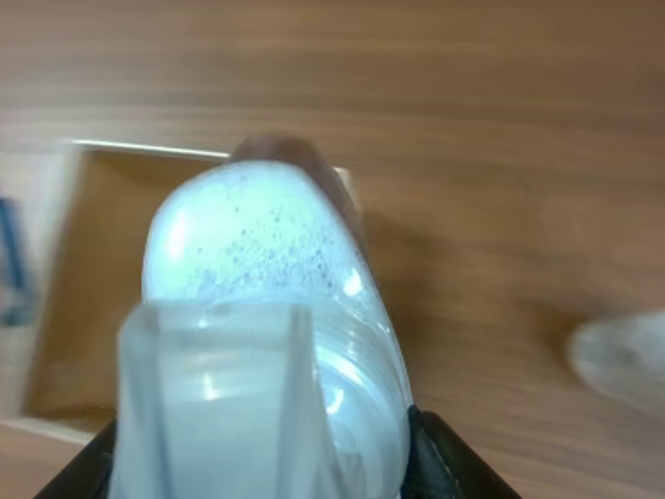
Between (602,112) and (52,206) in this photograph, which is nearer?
(602,112)

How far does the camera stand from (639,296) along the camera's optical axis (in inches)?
16.15

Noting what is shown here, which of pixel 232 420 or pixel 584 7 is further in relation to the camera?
pixel 584 7

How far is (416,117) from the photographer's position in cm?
45.1

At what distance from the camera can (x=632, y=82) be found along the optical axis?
43.4 centimetres

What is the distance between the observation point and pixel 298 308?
0.105 metres

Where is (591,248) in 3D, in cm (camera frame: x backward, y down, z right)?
(-41.9, -0.1, 18.2)

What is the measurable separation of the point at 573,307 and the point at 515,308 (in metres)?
0.039

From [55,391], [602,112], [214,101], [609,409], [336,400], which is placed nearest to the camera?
[336,400]

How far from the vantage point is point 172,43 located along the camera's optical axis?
49.1cm

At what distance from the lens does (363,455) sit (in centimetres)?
9.8

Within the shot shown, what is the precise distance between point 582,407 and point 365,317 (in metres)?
0.348

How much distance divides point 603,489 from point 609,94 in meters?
0.276

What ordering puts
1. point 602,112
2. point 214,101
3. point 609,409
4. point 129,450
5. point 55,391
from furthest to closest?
point 214,101, point 602,112, point 609,409, point 55,391, point 129,450

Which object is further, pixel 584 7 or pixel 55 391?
pixel 584 7

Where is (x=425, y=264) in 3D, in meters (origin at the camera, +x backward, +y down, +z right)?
(-0.432, 0.011, 0.068)

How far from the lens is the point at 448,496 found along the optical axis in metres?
0.076

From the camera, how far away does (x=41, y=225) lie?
47.9 centimetres

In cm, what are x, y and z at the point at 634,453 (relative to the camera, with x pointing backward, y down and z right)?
(-39.6, 13.4, 19.7)

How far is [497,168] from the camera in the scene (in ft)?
1.431

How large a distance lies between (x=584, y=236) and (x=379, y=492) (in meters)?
0.368

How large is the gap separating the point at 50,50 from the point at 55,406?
0.329m

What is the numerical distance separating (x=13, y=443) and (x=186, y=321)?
44.5 centimetres
